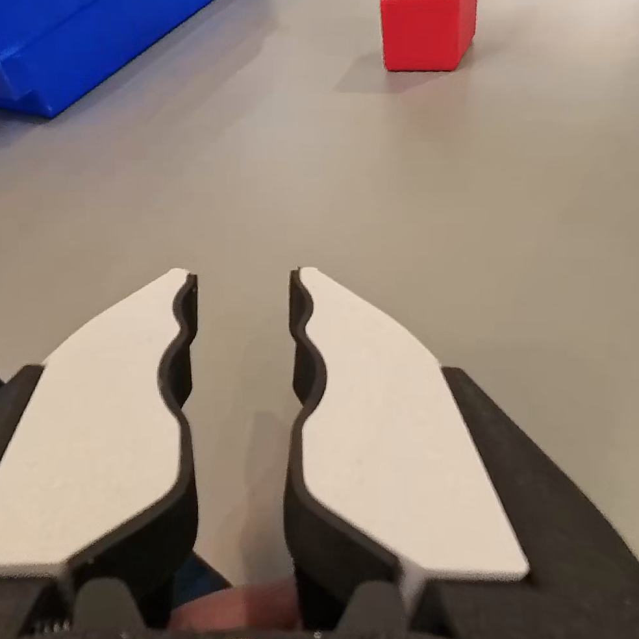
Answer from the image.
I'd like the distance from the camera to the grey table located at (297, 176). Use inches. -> Roughly 10.4in.
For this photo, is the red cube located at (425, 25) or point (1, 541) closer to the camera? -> Closer: point (1, 541)
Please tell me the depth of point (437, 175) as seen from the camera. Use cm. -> About 24.7cm.
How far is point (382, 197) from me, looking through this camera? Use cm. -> 24.3cm or so.
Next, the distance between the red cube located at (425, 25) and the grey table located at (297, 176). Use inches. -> The distance is about 4.4in.
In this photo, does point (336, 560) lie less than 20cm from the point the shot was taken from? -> yes
